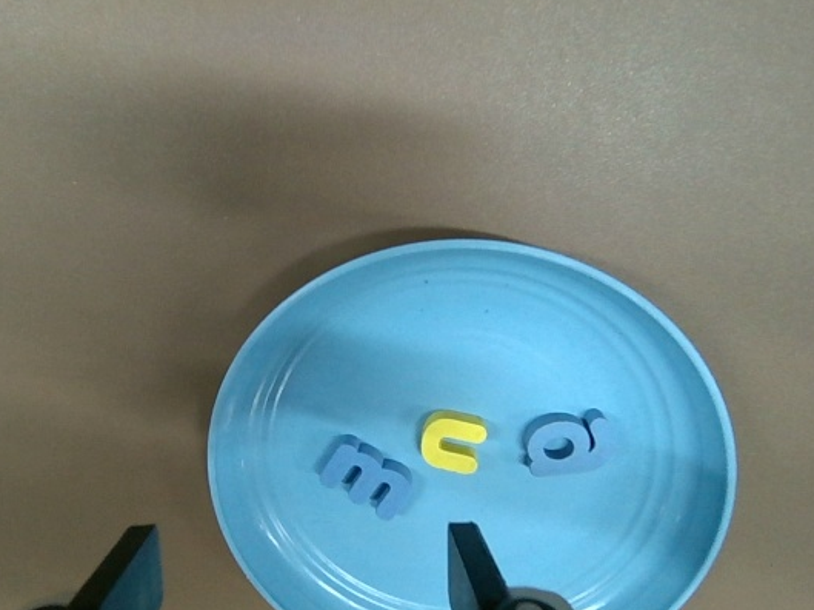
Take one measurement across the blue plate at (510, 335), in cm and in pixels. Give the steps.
Real size ≈ 19.3 cm
Opposite edges: (219, 517), (714, 383)
Size in the image = √((714 - 219)² + (517 - 383)²) = 513 px
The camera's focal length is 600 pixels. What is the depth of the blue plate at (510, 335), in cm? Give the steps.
Depth = focal length · real size / size in the image = 600 · 19.3 / 513 = 22.6 cm
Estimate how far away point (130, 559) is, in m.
0.13
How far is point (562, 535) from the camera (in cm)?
24.8
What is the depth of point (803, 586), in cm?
24.7
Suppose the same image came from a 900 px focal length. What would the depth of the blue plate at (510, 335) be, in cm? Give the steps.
Depth = focal length · real size / size in the image = 900 · 19.3 / 513 = 33.9 cm
